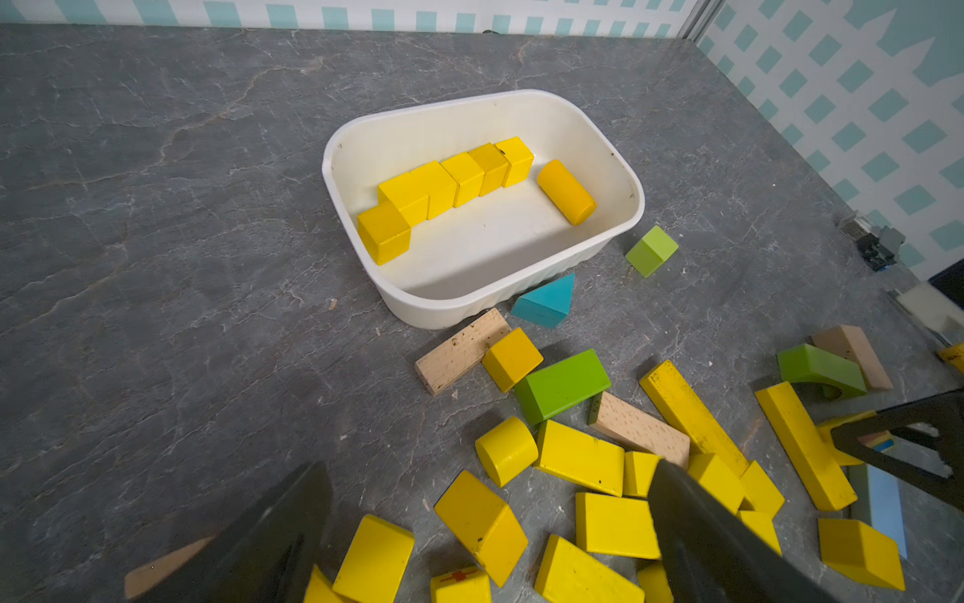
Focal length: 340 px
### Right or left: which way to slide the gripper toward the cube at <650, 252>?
right

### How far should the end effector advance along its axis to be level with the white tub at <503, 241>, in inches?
9.3

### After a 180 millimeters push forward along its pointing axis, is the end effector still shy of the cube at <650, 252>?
Yep.

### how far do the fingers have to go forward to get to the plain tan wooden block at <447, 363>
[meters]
0.129

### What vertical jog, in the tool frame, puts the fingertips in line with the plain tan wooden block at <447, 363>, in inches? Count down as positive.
2.4

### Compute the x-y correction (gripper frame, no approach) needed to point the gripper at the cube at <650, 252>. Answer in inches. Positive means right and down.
(6.2, 1.0)

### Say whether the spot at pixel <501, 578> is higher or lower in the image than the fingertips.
Lower.

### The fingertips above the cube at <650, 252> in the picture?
Nope.

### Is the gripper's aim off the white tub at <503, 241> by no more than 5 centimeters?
Yep.

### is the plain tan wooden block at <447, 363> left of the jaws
Yep.

